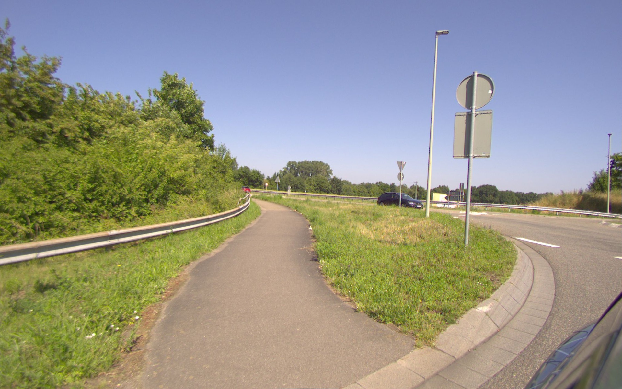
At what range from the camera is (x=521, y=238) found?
388 inches

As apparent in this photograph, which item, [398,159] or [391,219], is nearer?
[391,219]

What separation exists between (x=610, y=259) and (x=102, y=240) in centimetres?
1096

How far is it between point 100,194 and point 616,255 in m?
13.0

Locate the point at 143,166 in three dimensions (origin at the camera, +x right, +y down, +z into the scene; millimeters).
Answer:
(-5375, -786, 10618)

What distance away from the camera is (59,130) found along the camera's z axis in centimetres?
1154

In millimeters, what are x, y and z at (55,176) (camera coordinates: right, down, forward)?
(-6265, -332, 8023)

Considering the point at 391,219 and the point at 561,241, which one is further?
the point at 391,219

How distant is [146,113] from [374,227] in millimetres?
16669

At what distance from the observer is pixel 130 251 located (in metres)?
7.17

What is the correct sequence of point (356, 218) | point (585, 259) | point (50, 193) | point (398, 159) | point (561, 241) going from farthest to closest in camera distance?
point (398, 159)
point (356, 218)
point (561, 241)
point (50, 193)
point (585, 259)

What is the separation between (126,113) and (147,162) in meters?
8.63

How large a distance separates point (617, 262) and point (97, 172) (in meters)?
13.2

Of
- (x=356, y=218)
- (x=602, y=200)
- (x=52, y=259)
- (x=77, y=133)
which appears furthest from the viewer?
(x=602, y=200)

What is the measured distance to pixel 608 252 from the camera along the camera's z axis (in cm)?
769

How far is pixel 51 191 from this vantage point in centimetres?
804

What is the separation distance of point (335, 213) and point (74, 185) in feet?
47.3

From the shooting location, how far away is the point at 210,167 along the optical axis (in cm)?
1958

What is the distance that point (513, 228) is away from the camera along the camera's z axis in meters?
12.5

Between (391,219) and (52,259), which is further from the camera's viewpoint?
(391,219)

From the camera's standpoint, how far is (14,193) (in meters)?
7.06

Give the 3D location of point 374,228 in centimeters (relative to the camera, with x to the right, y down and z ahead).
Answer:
(287, 154, 1360)

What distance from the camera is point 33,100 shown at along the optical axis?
1182 centimetres
